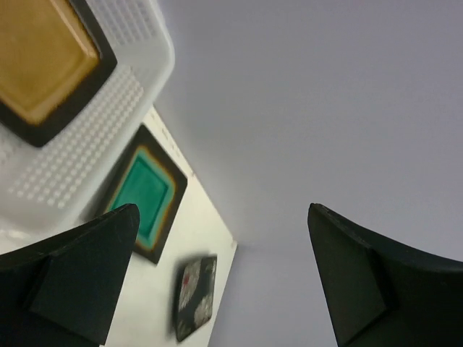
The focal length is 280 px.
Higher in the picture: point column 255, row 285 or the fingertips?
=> In the picture, the fingertips appear higher than point column 255, row 285.
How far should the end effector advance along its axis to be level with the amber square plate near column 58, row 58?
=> 27.1 cm from the fingertips.
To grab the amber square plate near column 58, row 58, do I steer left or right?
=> For the amber square plate near column 58, row 58, it's left.
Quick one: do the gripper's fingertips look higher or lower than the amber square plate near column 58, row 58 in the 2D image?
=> The gripper's fingertips are lower in the 2D image.
